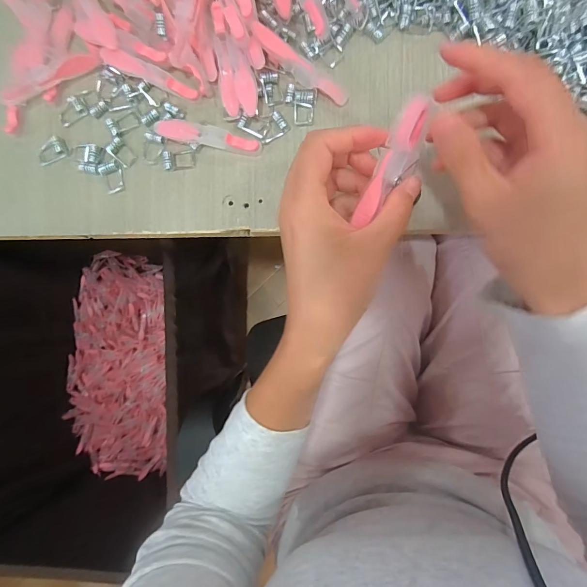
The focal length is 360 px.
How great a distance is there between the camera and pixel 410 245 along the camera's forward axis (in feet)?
1.031

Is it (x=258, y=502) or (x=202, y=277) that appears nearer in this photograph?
(x=258, y=502)

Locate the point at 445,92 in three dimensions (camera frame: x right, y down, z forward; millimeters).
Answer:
(84, -112, 203)

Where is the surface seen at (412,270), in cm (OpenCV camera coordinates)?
(10.3, -2.0, 31.7)

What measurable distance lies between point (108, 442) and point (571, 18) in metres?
1.122

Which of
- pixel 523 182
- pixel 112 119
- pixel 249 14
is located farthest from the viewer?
pixel 112 119

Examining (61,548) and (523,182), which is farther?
(61,548)

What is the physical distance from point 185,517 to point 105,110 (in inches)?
11.98

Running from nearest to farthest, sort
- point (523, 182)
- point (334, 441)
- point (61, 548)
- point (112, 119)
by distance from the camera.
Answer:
point (523, 182) → point (112, 119) → point (334, 441) → point (61, 548)

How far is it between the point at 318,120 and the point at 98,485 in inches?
42.89

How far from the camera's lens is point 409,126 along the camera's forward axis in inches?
7.53

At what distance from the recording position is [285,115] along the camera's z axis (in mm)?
267

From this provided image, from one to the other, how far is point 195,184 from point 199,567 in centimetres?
25.1

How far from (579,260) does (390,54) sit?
7.45 inches

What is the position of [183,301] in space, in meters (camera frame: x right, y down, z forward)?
(-0.196, 0.014, 0.650)

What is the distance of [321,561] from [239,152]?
0.266 metres

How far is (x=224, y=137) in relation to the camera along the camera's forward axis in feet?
0.855

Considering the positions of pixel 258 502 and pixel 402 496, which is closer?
pixel 258 502

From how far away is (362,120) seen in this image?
0.261 m

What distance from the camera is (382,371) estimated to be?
0.349 metres

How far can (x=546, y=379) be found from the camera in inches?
8.52

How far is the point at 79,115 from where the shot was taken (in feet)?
0.921

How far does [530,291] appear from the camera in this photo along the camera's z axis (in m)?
0.185
